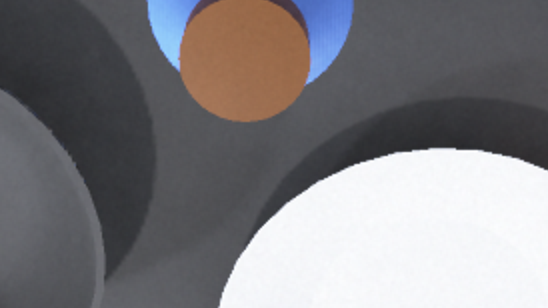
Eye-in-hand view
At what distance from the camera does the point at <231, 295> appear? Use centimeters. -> 42.7
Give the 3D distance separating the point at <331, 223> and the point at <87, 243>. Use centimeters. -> 9.2
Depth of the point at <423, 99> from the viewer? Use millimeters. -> 418
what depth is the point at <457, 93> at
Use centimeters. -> 41.7
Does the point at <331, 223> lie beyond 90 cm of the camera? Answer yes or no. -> no
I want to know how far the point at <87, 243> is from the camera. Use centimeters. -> 41.1
